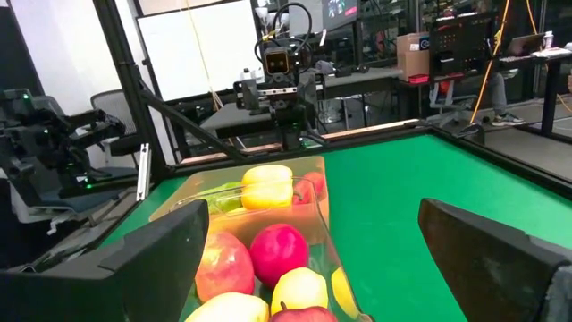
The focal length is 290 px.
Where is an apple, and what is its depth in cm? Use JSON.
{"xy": [279, 246], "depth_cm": 31.4}
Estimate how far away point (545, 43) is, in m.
2.492
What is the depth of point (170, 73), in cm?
317.2
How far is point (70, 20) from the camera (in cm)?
286.4
